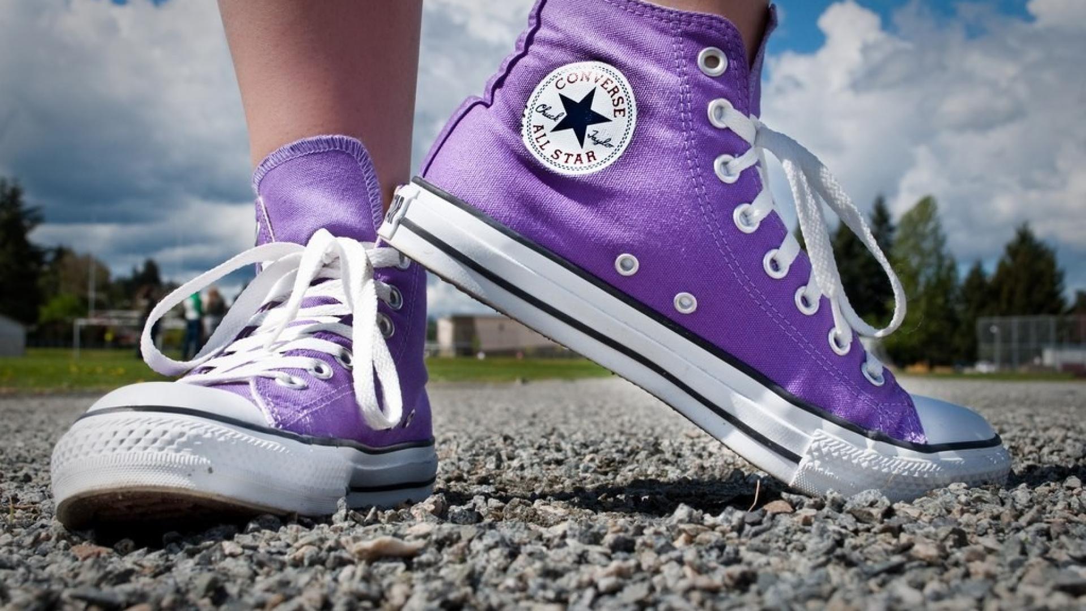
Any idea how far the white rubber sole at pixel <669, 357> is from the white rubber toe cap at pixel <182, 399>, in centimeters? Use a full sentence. The estimated distance from the white rubber toe cap at pixel <182, 399> to the white rubber sole at pixel <669, 357> is 19.2 cm.
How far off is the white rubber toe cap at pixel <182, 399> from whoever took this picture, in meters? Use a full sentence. Looking through the camera, the white rubber toe cap at pixel <182, 399> is about 0.446 m away.
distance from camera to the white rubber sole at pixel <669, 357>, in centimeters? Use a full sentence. The white rubber sole at pixel <669, 357> sits 49.5 cm from the camera.
